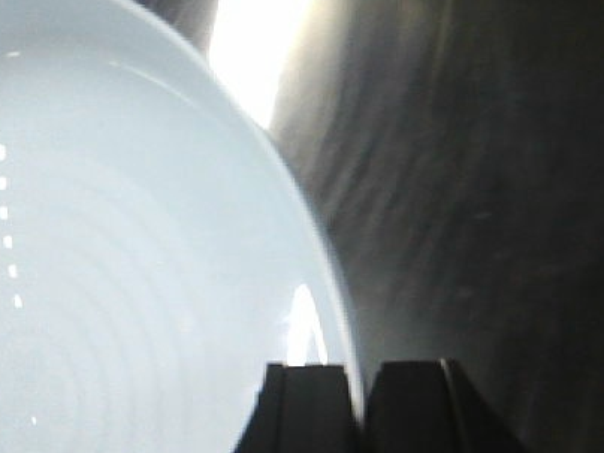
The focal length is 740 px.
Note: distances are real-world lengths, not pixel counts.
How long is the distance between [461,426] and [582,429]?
6.01 inches

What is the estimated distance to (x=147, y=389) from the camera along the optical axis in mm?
165

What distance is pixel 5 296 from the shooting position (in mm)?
177

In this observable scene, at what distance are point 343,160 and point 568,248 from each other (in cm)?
9.2

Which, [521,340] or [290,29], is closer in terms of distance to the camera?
[521,340]

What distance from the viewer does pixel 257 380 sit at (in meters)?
0.152

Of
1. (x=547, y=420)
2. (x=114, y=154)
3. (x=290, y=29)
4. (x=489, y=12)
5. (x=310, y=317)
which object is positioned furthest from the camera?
(x=290, y=29)

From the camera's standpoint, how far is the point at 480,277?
0.258 metres

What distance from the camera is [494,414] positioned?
0.098 meters

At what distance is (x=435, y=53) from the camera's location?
0.982 feet

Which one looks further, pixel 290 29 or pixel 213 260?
pixel 290 29

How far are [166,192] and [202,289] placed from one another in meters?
0.023

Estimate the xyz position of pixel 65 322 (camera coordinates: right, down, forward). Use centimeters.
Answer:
(-5.3, 2.1, 17.3)

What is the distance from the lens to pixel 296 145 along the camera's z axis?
300 mm

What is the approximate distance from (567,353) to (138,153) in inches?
5.98

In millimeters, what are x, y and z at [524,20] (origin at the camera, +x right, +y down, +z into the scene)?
(89, -83, 292)

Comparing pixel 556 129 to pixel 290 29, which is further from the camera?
pixel 290 29

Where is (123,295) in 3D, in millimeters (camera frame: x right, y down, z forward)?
(-39, 15, 168)

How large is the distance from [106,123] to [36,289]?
4.1cm

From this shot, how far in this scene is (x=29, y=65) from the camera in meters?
0.176

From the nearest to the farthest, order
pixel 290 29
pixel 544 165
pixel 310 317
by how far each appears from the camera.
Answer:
pixel 310 317 → pixel 544 165 → pixel 290 29

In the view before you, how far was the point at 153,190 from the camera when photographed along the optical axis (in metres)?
0.166

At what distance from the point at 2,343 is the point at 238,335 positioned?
5.9 centimetres
